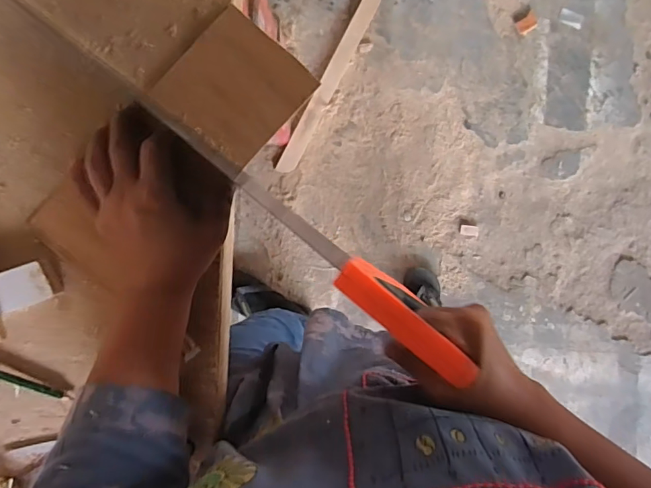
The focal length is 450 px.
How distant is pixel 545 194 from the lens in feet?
3.900

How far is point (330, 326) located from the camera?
60.2 cm

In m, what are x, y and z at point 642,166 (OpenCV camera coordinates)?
(0.899, -0.221, 1.161)

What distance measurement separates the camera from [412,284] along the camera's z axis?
3.963ft

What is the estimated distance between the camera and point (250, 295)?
45.79 inches

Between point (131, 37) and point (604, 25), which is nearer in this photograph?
point (131, 37)

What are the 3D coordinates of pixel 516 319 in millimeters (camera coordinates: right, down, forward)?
(543, 213, 1216)

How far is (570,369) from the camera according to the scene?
1250mm

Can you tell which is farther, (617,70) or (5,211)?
(617,70)

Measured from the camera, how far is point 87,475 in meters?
0.323

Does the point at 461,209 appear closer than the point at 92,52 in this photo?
No

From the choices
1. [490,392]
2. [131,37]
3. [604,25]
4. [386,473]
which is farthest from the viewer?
[604,25]

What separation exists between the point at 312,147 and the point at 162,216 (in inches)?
33.37

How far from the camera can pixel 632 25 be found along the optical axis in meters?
1.114

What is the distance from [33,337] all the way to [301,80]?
0.324 meters

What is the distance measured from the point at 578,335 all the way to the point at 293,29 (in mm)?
1142

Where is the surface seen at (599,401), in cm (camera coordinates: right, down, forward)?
(82.4, 47.6, 125.9)

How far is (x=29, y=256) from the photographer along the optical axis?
1.410 feet

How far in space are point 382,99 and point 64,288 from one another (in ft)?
3.052

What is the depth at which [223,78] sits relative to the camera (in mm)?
412

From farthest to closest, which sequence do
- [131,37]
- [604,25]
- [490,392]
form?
[604,25], [131,37], [490,392]

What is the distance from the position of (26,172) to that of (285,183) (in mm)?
794

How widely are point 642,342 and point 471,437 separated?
1.296 m
